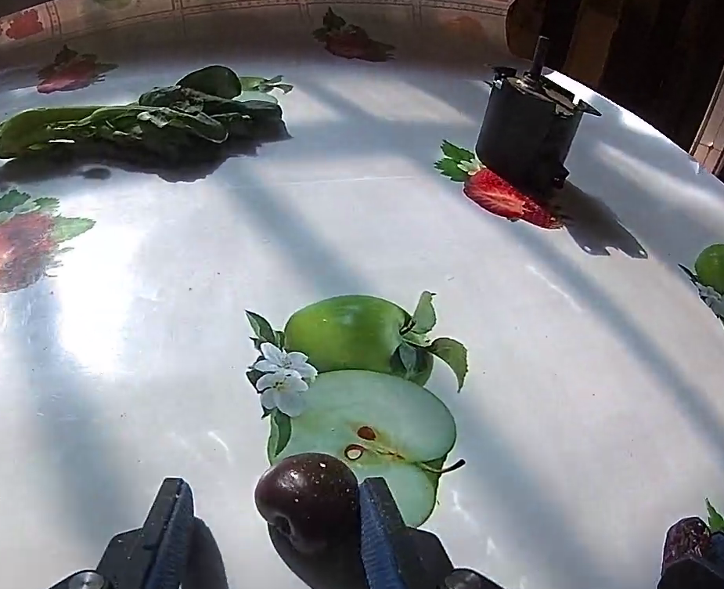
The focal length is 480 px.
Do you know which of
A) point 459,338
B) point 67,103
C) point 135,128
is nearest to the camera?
point 459,338

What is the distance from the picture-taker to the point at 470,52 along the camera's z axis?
0.474m

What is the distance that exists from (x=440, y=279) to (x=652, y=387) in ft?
0.343

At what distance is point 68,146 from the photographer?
23.5cm

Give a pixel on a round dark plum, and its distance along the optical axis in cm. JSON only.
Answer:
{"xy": [306, 512], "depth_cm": 10.3}

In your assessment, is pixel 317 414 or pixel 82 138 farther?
pixel 82 138

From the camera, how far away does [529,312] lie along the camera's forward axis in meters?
0.194

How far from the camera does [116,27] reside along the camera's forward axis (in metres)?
0.364

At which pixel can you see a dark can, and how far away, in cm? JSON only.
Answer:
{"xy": [525, 131], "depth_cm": 25.6}

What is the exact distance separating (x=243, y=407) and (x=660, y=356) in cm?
18.4

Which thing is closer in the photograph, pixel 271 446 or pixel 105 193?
pixel 271 446

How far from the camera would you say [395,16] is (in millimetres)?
447

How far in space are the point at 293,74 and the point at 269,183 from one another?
0.581 feet

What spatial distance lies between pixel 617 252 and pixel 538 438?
0.487 feet

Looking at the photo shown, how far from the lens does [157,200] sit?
8.25 inches

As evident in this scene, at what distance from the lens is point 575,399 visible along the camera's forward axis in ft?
0.539

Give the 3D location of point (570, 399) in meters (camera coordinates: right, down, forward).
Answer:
(0.079, 0.035, 0.164)

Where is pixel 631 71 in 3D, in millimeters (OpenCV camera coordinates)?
(710, -586, 1003)

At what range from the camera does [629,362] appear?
7.28 inches

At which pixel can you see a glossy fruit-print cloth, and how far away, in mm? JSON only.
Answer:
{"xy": [89, 338], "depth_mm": 146}
